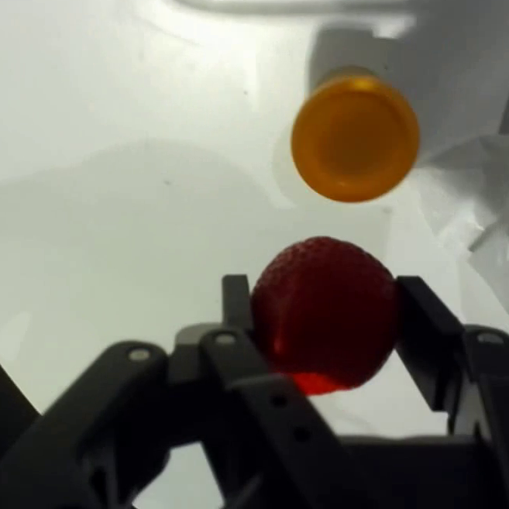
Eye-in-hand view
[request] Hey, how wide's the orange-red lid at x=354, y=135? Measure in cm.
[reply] 5.0 cm
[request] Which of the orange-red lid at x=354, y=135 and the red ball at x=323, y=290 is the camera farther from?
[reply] The orange-red lid
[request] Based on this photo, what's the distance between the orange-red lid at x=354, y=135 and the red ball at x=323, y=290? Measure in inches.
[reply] 3.9 in
